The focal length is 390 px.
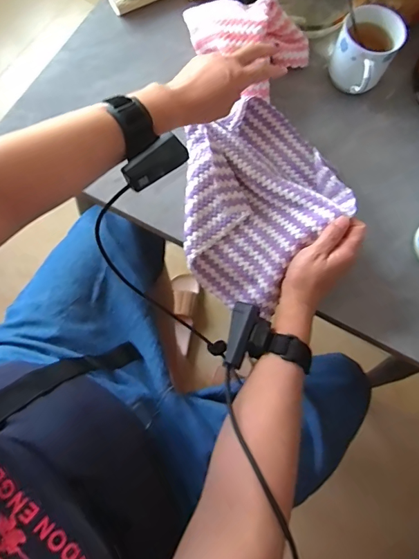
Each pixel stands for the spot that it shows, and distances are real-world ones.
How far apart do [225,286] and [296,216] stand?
0.126 meters

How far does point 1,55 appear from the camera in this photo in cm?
129.1

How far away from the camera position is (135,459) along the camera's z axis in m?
0.415

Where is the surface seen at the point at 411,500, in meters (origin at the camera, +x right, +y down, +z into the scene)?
(0.517, 0.551, 1.057)

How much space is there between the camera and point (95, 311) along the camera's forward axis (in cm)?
59.4

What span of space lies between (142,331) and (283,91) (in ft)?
1.352

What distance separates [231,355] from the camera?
0.429 metres

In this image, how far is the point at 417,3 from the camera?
527mm

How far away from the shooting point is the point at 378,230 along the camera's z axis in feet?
1.693

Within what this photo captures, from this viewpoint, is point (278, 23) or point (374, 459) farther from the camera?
point (374, 459)

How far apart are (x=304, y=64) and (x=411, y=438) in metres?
1.054

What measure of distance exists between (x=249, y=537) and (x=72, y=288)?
392mm

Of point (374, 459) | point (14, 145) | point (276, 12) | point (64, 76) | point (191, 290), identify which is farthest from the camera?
point (374, 459)

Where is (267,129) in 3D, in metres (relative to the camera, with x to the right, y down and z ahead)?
(0.082, -0.214, 0.528)

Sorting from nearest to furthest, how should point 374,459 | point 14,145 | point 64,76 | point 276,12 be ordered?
point 14,145 < point 276,12 < point 64,76 < point 374,459

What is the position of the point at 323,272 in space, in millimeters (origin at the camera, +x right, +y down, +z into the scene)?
(126, -11, 425)

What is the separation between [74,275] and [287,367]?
0.348 metres

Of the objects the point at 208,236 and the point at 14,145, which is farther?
the point at 208,236

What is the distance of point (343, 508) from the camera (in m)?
1.167

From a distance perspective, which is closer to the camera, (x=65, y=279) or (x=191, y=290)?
(x=65, y=279)

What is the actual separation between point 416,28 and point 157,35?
40.6 centimetres

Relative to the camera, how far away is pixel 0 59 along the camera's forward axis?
129.4 centimetres

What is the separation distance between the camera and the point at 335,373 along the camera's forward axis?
2.032 ft
